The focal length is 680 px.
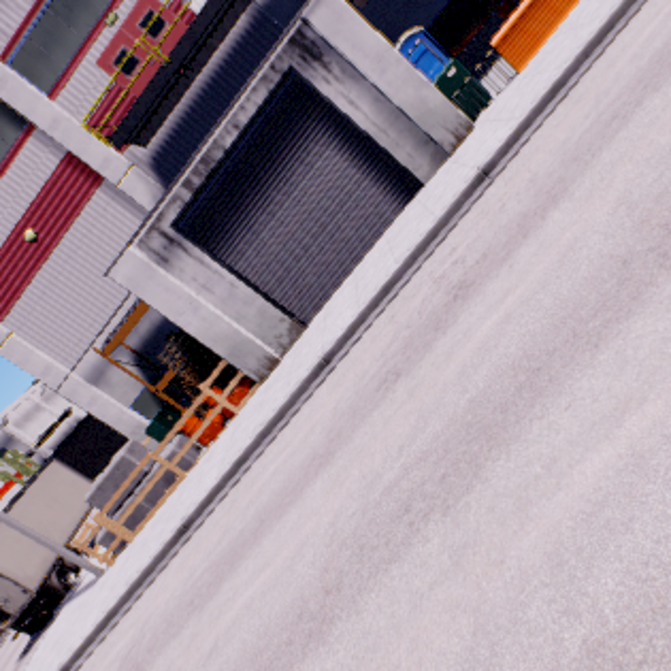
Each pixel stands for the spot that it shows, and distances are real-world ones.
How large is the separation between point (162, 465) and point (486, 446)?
15577mm

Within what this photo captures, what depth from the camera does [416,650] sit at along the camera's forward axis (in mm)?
5049

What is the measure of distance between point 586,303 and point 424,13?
20.8m

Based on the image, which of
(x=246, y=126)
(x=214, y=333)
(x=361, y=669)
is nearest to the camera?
(x=361, y=669)

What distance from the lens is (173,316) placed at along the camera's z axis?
18.7 metres

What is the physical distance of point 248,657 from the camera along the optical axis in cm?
785

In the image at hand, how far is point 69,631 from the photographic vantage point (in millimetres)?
19423

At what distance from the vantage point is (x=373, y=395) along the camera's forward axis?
10426 mm

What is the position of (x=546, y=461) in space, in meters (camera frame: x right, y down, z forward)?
(1.69, 1.00, 5.20)

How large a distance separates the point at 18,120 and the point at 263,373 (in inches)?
546

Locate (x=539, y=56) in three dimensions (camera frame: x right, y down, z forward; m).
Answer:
(4.94, -6.62, 16.06)

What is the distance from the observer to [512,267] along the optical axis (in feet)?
29.1

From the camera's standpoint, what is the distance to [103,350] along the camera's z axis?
25.8 m

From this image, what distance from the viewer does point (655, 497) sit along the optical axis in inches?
155

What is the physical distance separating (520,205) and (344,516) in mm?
5490

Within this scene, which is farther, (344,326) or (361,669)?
(344,326)

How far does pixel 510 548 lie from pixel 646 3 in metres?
11.2

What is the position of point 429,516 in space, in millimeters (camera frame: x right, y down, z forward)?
(908, 1712, 6291)

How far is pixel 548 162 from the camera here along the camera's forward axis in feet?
34.8

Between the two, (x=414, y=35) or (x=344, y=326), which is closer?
(x=344, y=326)

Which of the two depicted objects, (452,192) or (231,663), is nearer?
(231,663)

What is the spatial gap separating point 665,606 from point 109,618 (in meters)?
15.5

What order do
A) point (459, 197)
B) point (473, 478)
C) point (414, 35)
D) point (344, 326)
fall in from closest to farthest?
point (473, 478), point (459, 197), point (344, 326), point (414, 35)
